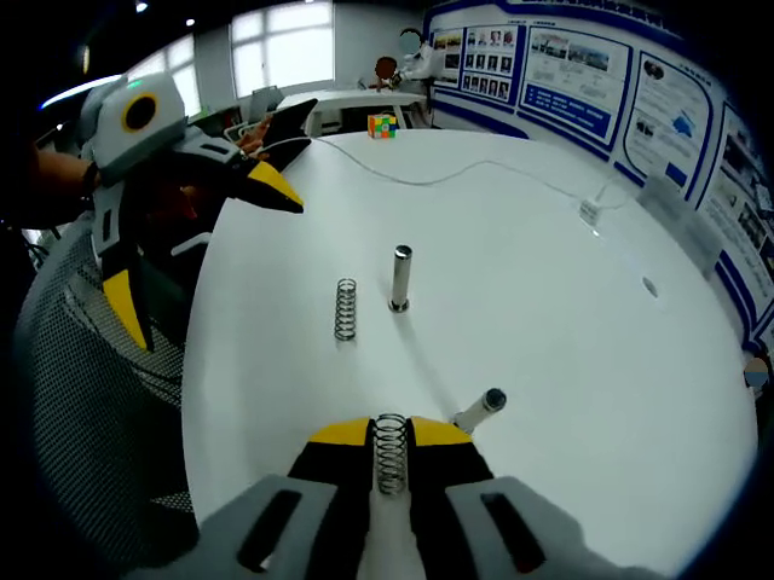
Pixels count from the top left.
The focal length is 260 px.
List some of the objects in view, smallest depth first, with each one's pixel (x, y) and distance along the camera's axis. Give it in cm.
- silver metal cylinder: [492, 401], 10.2 cm
- silver metal cylinder: [398, 302], 19.7 cm
- white power adapter: [589, 212], 31.9 cm
- colorful rubik's cube: [379, 126], 51.5 cm

